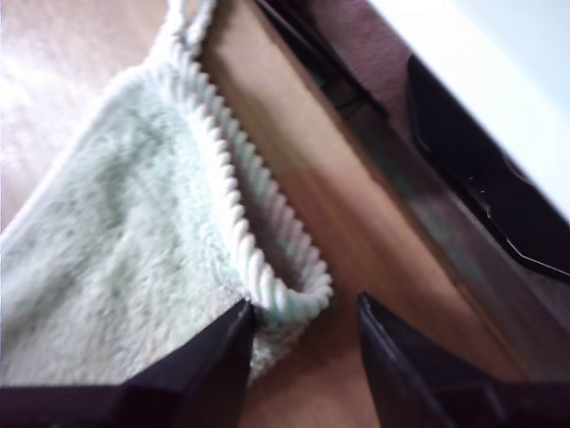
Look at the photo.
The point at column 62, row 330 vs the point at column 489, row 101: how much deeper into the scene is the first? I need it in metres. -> The depth gap between the point at column 489, row 101 and the farther point at column 62, row 330 is 0.069 metres.
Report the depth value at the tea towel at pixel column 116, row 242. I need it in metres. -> The tea towel at pixel column 116, row 242 lies at roughly 0.179 metres from the camera.
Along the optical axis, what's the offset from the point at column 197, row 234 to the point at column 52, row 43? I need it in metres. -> In this image, the point at column 52, row 43 is behind the point at column 197, row 234 by roughly 0.060 metres.
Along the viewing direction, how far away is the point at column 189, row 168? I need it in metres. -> The point at column 189, row 168 is at a depth of 0.163 metres.
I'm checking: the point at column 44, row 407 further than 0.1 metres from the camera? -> No
